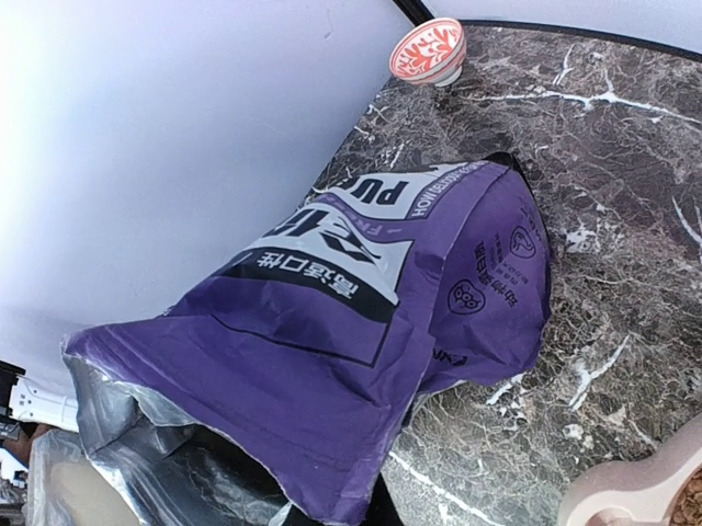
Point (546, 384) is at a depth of 25.8 centimeters.
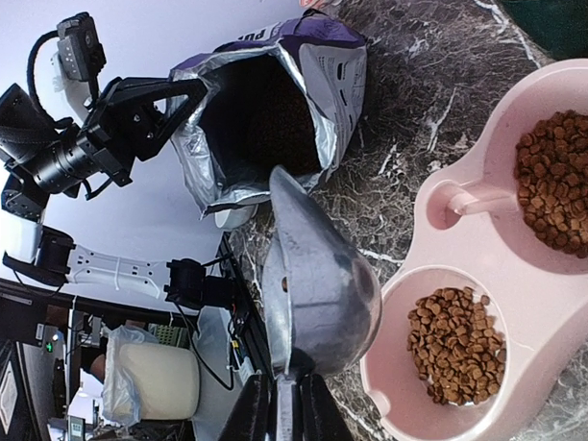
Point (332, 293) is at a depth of 9.2 centimeters.
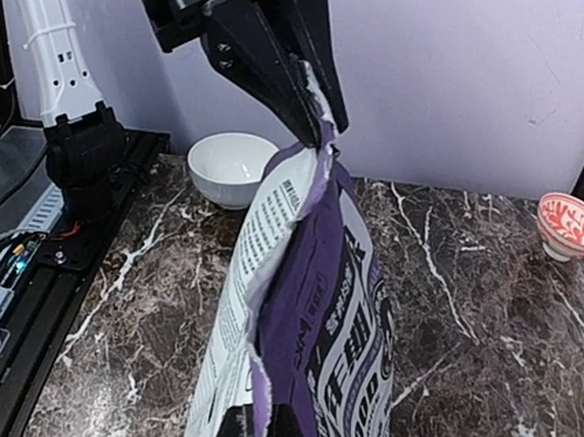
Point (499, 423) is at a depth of 40.1 centimeters.
